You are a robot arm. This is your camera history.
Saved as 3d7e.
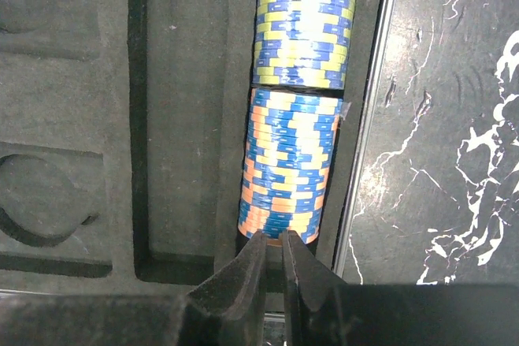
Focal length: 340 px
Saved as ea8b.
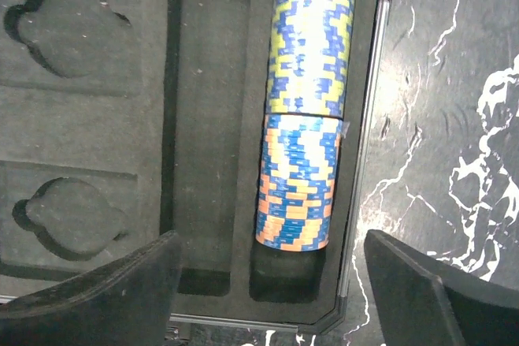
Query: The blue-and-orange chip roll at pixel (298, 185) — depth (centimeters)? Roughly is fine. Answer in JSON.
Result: {"estimate_cm": 17}
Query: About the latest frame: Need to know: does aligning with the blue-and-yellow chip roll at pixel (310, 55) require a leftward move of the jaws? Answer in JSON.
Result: {"estimate": false}
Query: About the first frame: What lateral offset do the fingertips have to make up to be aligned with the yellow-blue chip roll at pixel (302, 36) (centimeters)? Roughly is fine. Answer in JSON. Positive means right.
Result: {"right_cm": 1}
